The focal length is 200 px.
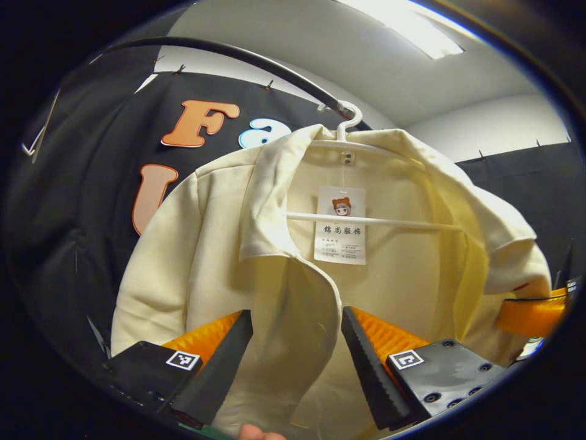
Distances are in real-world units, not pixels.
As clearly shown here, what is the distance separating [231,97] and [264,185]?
2.995ft

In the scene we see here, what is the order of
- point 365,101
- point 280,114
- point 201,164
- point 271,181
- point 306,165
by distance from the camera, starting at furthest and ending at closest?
point 365,101 > point 280,114 > point 201,164 > point 306,165 > point 271,181

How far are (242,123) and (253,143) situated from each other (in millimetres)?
133

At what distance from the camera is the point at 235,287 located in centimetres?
16.2

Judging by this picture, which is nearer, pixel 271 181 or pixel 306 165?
pixel 271 181

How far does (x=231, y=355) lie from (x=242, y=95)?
107.0cm

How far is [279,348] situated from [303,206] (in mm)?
158

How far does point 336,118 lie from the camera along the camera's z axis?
0.97 m

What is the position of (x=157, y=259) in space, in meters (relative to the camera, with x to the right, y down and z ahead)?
(-0.143, 0.046, 0.166)

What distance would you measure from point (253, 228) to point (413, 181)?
0.17 metres

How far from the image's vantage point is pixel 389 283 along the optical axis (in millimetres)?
165

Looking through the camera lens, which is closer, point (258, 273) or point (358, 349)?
point (358, 349)

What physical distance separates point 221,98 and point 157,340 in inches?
39.75

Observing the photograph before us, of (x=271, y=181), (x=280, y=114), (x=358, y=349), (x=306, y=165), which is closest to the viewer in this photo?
(x=358, y=349)

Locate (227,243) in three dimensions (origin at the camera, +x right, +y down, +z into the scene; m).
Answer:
(-0.059, 0.024, 0.168)

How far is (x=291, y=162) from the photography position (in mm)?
157

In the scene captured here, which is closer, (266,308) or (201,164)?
(266,308)

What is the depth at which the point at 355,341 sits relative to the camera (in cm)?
9.3

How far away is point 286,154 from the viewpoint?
0.16 meters

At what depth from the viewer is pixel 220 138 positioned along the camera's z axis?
669 millimetres

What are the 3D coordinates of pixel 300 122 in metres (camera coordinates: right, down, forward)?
(0.034, -0.541, 0.848)

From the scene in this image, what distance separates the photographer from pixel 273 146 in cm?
17.5

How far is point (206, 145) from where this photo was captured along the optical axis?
2.096 ft
